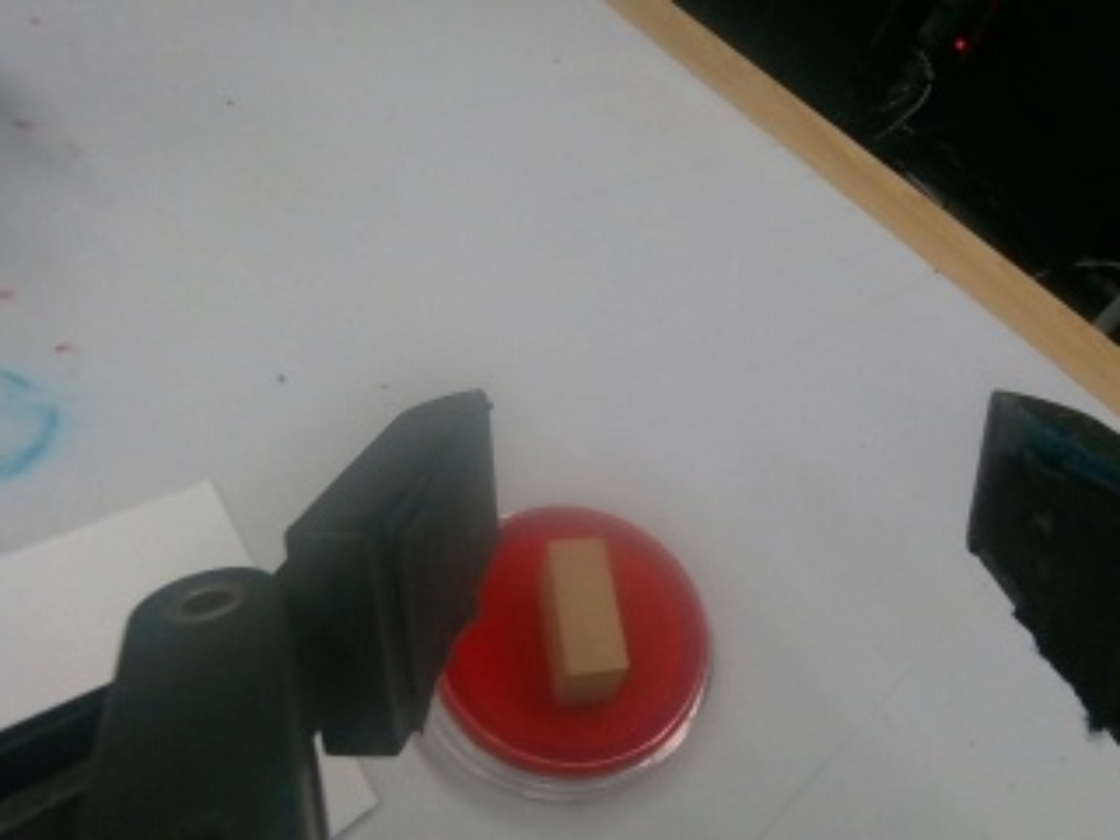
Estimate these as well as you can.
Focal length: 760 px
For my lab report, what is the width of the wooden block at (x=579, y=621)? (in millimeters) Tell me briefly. To fit around the wooden block at (x=579, y=621), the fingers should spread 16 mm.
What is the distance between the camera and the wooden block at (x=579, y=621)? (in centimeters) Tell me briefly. The wooden block at (x=579, y=621) sits 17.9 cm from the camera.
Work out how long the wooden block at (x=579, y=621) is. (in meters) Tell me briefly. Measured end to end, the wooden block at (x=579, y=621) is approximately 0.039 m.
